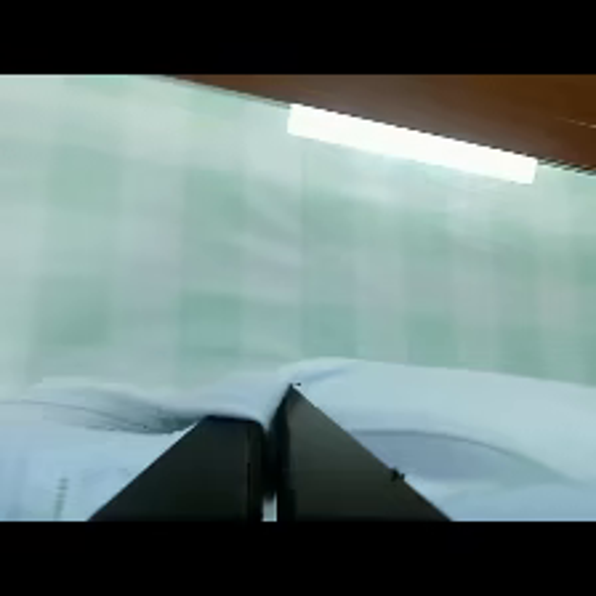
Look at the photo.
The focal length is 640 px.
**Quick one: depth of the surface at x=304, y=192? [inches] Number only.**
16.5

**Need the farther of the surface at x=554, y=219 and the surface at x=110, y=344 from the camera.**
surface at x=554, y=219

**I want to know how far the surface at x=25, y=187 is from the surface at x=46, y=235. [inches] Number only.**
1.2

